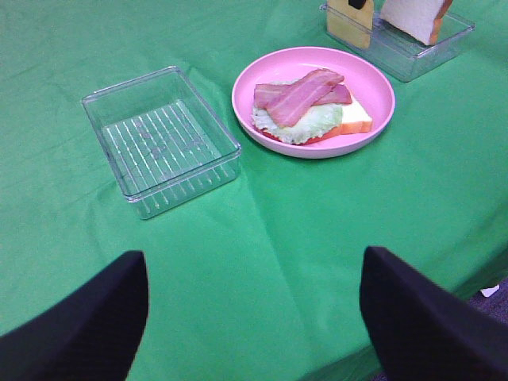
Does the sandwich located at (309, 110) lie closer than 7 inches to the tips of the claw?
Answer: no
